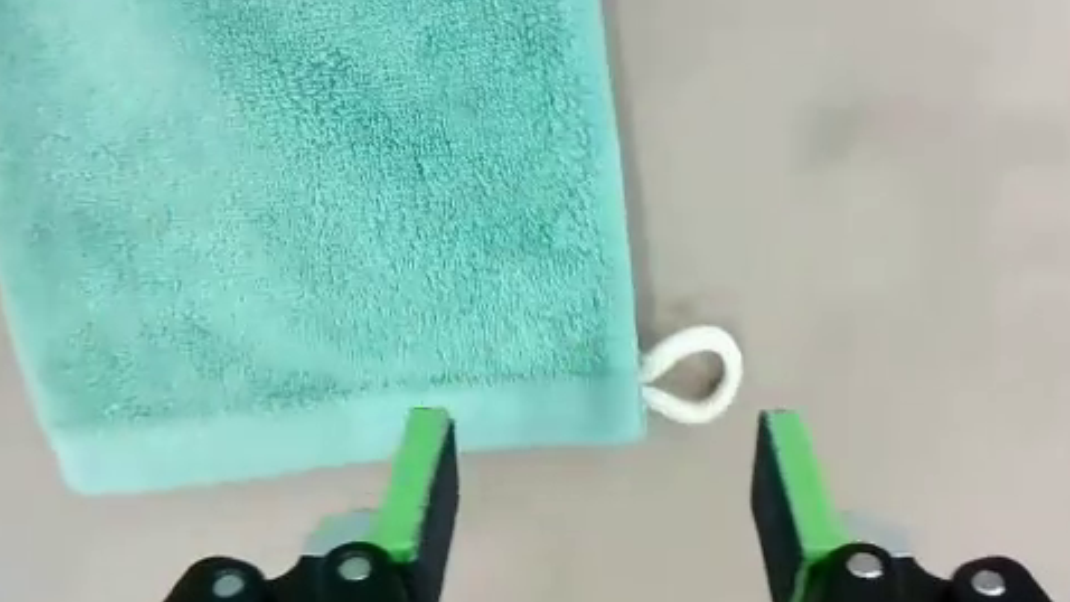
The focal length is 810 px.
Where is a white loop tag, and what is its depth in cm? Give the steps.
Position in the image: (699, 341)
Endpoints: (641, 374), (742, 374)
Span in the image = 742 − 641 = 101 px
Actual span ≈ 2.8 cm
Depth = focal length × actual span / span in the image = 810 × 2.8 / 101 = 22.5 cm
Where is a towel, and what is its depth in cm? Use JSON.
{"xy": [280, 23], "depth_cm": 18.5}
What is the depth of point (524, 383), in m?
0.213
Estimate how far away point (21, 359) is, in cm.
19.8
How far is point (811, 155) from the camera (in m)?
0.207
